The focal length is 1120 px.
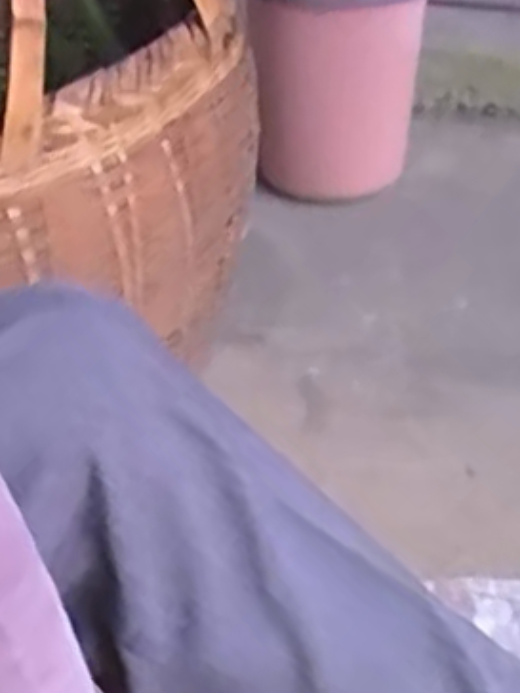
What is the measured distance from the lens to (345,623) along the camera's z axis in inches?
20.13

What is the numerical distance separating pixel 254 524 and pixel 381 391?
2.062ft

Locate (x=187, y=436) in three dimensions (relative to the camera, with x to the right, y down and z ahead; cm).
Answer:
(-3.0, 3.7, 45.9)

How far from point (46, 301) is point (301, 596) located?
174mm

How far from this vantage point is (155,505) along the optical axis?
0.446m

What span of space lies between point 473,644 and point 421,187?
1.017 meters

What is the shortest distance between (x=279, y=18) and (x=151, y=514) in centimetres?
100.2

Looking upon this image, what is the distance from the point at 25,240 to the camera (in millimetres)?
618

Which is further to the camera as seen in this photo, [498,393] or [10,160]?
[498,393]

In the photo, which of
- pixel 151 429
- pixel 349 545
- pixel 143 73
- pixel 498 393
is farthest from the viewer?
pixel 498 393

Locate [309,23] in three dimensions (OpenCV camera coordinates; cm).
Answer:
(5.8, -37.9, 133.4)

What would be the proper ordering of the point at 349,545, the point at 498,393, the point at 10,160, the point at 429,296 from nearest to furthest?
the point at 349,545 → the point at 10,160 → the point at 498,393 → the point at 429,296

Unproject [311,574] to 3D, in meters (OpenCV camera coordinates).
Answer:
(0.023, 0.101, 0.498)

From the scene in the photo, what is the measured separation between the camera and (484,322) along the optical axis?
1.216m

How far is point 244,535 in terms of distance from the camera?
1.572 feet

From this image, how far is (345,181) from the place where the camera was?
1.382 metres

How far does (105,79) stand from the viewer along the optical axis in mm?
640

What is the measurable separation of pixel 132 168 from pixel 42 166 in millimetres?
59

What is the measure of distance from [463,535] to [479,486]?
0.178ft

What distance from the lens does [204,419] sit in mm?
466

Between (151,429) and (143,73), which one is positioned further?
(143,73)

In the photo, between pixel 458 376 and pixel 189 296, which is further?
pixel 458 376

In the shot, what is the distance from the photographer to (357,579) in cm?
51.3
